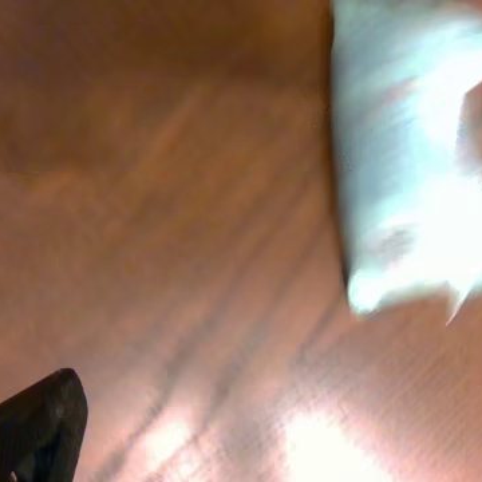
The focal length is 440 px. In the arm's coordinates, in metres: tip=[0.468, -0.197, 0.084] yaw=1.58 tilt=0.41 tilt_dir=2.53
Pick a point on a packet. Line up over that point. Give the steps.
Packet: pixel (449, 236)
Where the gripper would land: (239, 301)
Gap right in the picture: about 0.095 m
Gap up in the picture: about 0.026 m
Picture right, in the arm's axes = (cos(yaw), sin(yaw)) = (cos(1.58), sin(1.58)) = (-0.009, 1.000)
Picture up, in the arm's axes = (-sin(yaw), cos(yaw)) = (-1.000, -0.009)
Move = gap right * picture right + gap up * picture up = 0.095 * (-0.009, 1.000) + 0.026 * (-1.000, -0.009) = (-0.027, 0.095) m
New position = tip + move = (0.468, -0.197) + (-0.027, 0.095) = (0.441, -0.102) m
Length of the move = sqrt((-0.027)^2 + 0.095^2) = 0.099 m
Already lined up (within 0.02 m)? 0.099 >= 0.02, so no
